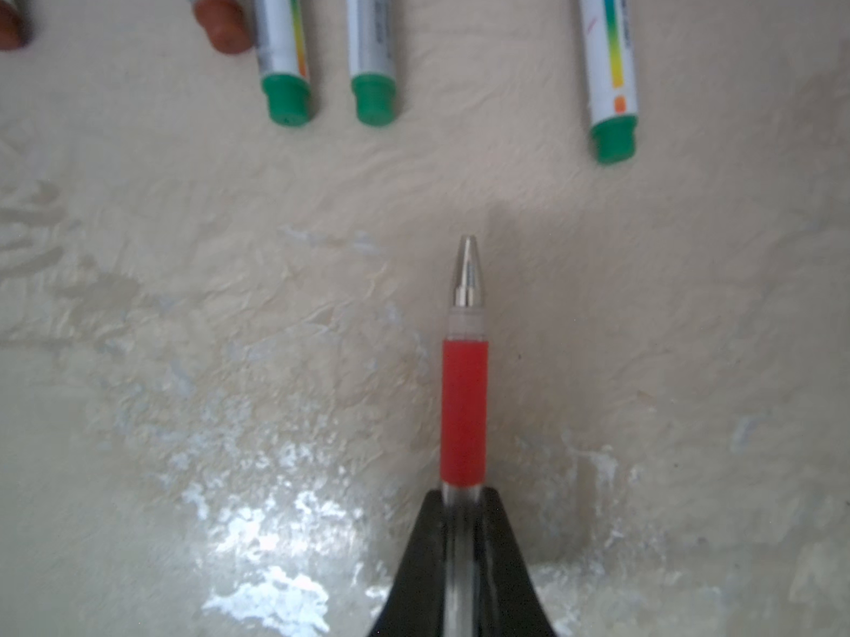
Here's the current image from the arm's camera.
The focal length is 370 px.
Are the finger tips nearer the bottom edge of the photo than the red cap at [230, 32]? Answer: yes
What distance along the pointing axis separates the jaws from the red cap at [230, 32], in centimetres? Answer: 4.2
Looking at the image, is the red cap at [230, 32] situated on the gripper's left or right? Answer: left
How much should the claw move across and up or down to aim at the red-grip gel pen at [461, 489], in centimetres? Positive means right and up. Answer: +0.0, +1.6
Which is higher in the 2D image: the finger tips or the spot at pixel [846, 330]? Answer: the spot at pixel [846, 330]
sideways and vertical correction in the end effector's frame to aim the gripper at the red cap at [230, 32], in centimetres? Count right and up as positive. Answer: -5.6, +10.4
